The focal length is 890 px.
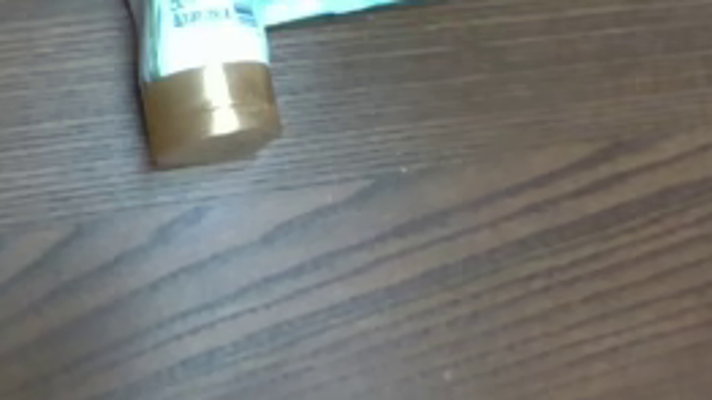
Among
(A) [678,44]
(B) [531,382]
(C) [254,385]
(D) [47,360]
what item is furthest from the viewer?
(A) [678,44]

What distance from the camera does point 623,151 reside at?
394mm

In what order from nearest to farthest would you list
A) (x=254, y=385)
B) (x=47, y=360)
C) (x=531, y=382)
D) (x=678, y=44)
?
(x=47, y=360), (x=254, y=385), (x=531, y=382), (x=678, y=44)

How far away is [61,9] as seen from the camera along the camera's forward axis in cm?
33.3

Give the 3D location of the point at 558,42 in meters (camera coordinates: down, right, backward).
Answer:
(-0.067, 0.083, -0.389)

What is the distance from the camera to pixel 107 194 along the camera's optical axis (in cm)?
33.3

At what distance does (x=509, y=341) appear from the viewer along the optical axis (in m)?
0.374

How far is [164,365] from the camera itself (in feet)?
1.100

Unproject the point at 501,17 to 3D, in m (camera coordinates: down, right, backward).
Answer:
(-0.076, 0.059, -0.383)

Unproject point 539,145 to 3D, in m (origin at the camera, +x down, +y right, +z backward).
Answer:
(-0.023, 0.074, -0.384)

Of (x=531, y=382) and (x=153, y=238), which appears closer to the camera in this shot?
(x=153, y=238)

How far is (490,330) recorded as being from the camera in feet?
1.221

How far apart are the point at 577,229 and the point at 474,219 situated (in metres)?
0.045

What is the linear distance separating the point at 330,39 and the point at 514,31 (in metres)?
0.079

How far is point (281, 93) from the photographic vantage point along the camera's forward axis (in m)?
0.355

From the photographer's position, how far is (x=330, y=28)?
1.190ft

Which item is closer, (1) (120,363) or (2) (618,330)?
(1) (120,363)

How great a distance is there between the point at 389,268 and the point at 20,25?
0.175 meters

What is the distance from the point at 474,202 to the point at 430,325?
5.3 centimetres

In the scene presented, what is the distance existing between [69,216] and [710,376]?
272mm

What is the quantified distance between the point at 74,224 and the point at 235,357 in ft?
0.266

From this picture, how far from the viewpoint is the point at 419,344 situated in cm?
36.4
